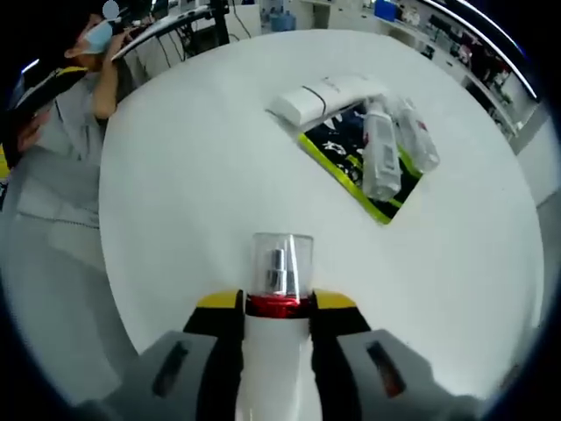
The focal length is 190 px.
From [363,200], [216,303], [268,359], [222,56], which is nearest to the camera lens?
[216,303]

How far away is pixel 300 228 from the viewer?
142mm

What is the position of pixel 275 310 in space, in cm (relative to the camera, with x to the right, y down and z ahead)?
(-0.2, 5.6, 9.2)

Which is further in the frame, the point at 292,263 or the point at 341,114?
the point at 341,114

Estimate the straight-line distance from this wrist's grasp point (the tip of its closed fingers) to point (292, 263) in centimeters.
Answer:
3.2

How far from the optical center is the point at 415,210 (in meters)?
0.143

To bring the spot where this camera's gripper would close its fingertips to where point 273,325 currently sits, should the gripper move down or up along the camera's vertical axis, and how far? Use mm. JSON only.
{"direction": "down", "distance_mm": 30}

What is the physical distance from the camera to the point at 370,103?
0.171 meters

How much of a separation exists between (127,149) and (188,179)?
146 millimetres

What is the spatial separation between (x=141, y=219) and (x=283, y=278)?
153 millimetres

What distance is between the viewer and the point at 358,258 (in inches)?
5.17

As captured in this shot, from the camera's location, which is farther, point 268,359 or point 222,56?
point 222,56

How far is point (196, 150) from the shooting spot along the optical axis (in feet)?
0.576

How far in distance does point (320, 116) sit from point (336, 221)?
11.2 cm

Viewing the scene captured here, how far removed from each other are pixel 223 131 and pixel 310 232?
0.465 feet

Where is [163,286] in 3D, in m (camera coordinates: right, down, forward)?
(-0.100, 0.066, 0.126)

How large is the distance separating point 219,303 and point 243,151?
0.138 m

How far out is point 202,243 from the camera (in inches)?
5.50

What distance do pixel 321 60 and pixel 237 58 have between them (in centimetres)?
16.4

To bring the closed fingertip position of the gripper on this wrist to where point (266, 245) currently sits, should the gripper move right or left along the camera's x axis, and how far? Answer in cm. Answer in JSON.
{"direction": "left", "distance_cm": 1.9}

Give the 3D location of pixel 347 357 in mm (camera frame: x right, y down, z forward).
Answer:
(23, 49, 43)

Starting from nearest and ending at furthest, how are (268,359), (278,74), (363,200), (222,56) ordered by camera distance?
(268,359) → (363,200) → (278,74) → (222,56)

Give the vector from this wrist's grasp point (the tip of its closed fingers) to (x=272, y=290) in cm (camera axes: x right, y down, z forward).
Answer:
(-1.5, -0.9, -3.0)

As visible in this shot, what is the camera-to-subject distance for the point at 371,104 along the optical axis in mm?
166

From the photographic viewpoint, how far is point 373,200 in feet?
0.474

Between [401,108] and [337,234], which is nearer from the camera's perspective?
[337,234]

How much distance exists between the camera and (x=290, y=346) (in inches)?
4.27
